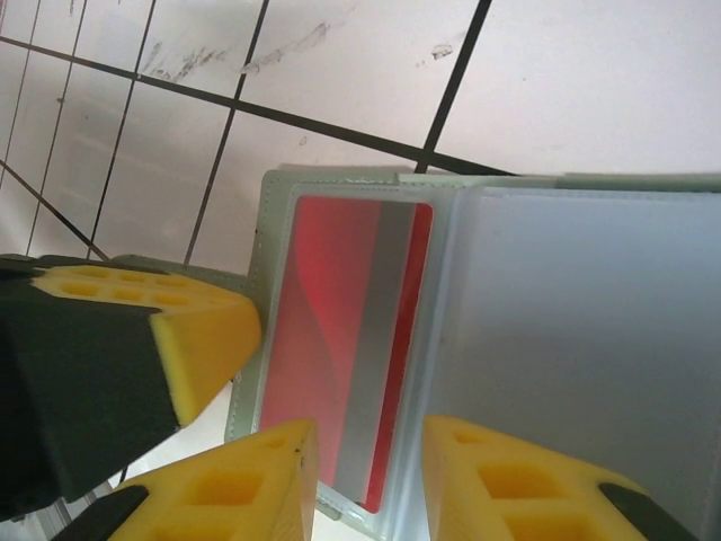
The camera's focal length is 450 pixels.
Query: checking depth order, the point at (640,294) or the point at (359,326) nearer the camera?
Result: The point at (640,294)
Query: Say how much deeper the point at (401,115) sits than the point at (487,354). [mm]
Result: Approximately 29 mm
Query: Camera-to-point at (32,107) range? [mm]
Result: Approximately 343 mm
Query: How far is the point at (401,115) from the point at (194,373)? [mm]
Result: Approximately 97 mm
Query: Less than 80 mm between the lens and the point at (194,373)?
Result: No
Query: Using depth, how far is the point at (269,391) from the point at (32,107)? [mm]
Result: Approximately 341 mm
